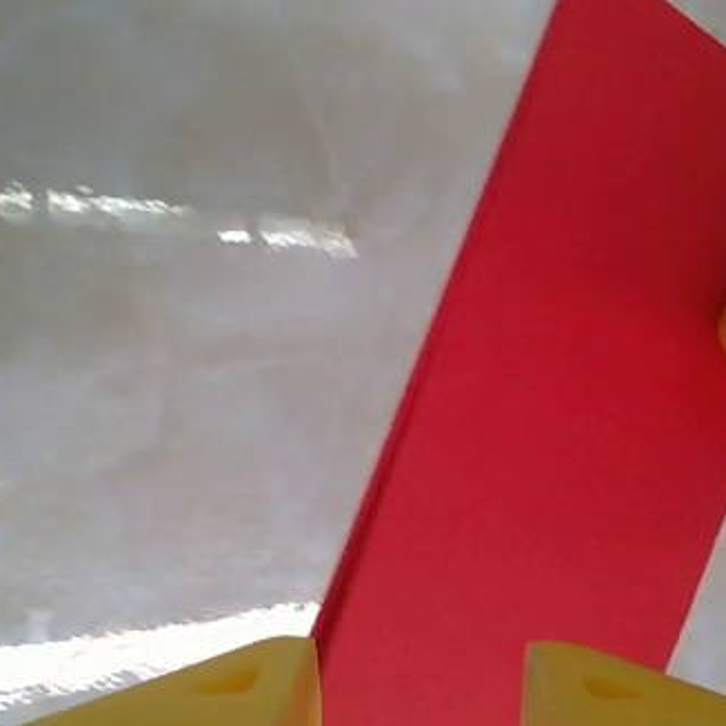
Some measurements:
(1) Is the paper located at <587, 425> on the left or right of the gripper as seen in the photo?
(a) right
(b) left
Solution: a
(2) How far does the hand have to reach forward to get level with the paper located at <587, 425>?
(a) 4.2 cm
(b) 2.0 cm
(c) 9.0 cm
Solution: c
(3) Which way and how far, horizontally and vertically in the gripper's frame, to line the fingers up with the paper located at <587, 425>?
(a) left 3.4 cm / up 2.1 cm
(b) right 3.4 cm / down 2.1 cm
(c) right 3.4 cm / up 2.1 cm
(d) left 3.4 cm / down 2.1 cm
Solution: b
